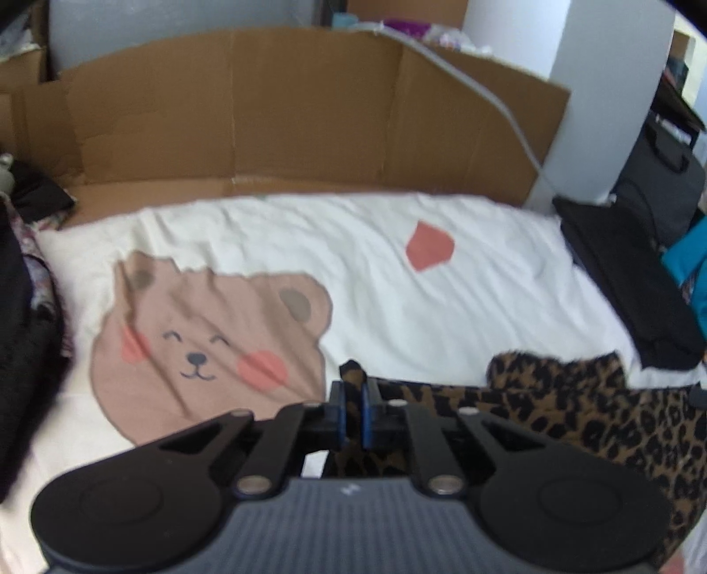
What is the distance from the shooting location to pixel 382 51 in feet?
0.951

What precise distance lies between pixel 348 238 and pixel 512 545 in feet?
0.995

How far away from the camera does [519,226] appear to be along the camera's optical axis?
0.366 meters

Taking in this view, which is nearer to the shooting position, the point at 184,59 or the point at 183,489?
the point at 183,489

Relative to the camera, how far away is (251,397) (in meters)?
0.211

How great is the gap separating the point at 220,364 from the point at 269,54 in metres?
0.337

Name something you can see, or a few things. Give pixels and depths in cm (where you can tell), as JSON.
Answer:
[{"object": "white bedsheet", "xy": [309, 239], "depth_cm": 31.5}, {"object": "leopard-print garment", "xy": [575, 424]}]

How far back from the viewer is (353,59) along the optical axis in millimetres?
302

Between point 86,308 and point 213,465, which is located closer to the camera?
point 213,465

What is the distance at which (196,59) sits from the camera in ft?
0.838

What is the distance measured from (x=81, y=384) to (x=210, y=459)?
0.711ft

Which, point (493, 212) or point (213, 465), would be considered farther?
point (493, 212)

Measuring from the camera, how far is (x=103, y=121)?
253mm

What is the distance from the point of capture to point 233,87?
0.300 m

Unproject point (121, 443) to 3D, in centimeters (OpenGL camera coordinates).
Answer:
(-15.6, -8.9, -17.1)

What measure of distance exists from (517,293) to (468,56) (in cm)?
27.6

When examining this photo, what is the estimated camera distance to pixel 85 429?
0.560 feet

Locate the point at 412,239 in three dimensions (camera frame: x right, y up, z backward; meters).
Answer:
(0.063, 0.075, -0.328)
